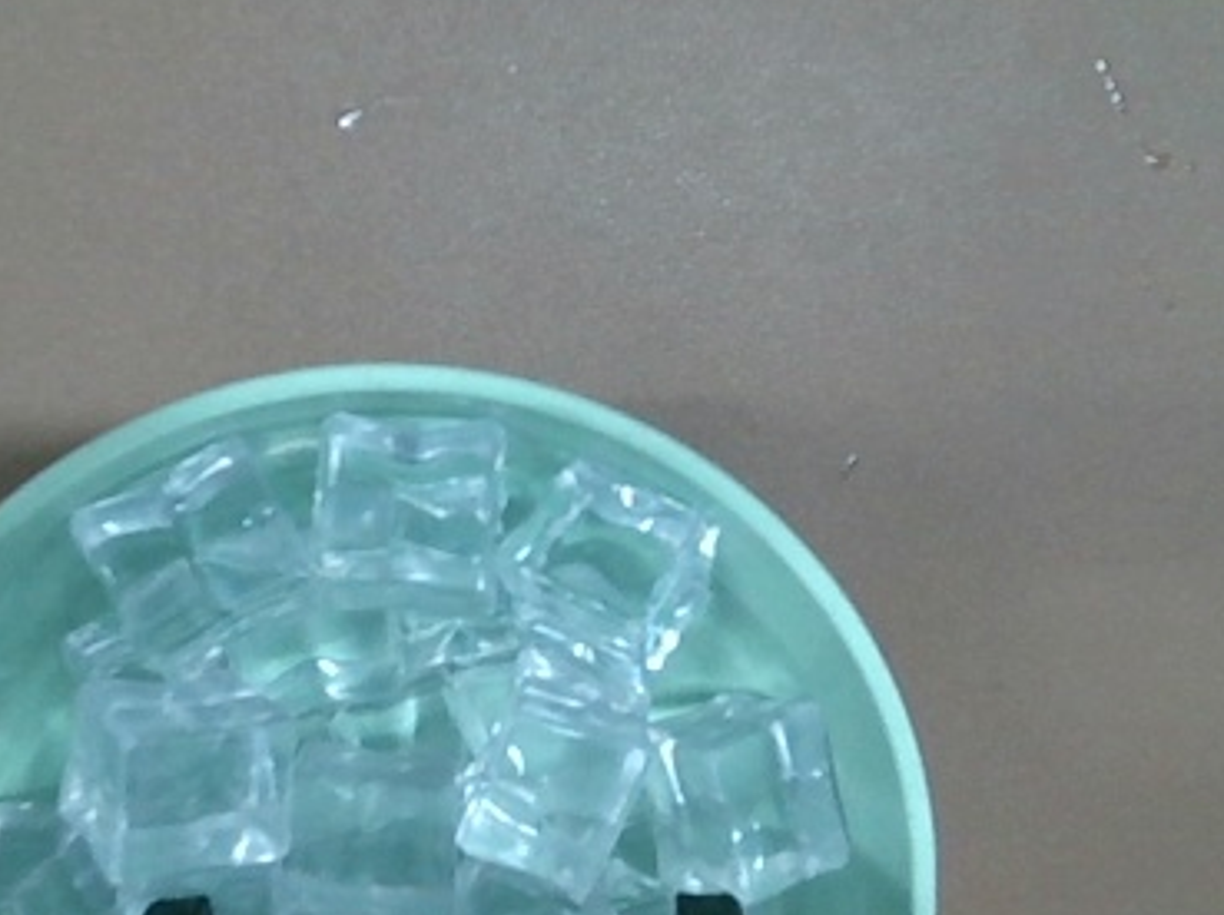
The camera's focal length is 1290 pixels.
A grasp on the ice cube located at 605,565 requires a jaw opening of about 1.0 inches.
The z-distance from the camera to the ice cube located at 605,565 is 6.6 inches.
